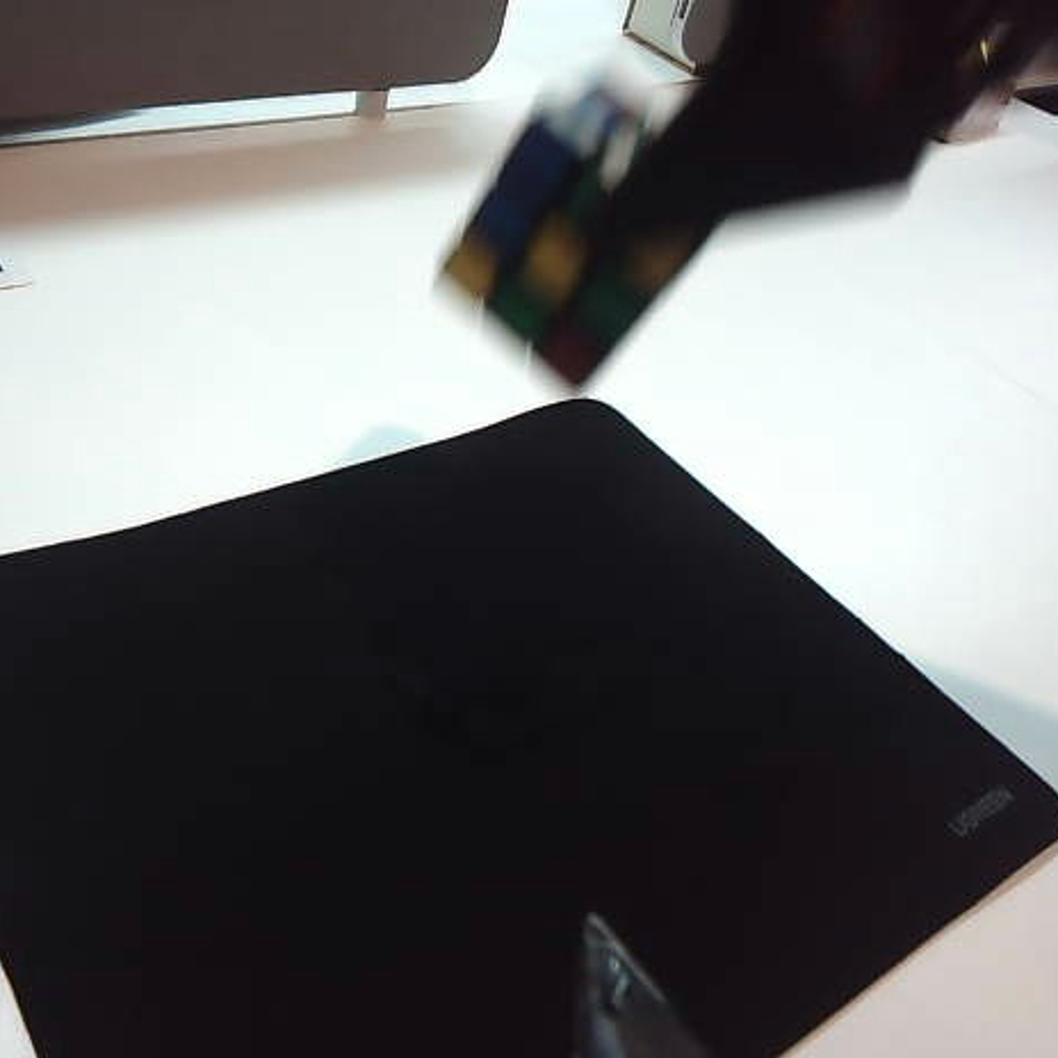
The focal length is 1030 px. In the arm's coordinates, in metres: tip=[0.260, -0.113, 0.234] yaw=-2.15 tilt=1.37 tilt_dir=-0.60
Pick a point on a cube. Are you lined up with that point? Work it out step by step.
Cube: pixel (566, 240)
Going straight down, the gripper lands: below the image
Error right in the image: about 0.061 m
Error up in the image: about 0.230 m
Image right, in the arm's axes = (cos(yaw), sin(yaw)) = (cos(-2.15), sin(-2.15)) = (-0.547, -0.837)
Image up, in the arm's axes = (-sin(yaw), cos(yaw)) = (0.837, -0.547)
Move = error right * image right + error up * image up = 0.061 * (-0.547, -0.837) + 0.230 * (0.837, -0.547) = (0.159, -0.177) m
Goal = tip + move = (0.260, -0.113) + (0.159, -0.177) = (0.419, -0.290) m
Length of the move = sqrt(0.159^2 + (-0.177)^2) = 0.238 m
Lined up (within 0.02 m)? 0.238 >= 0.02, so no
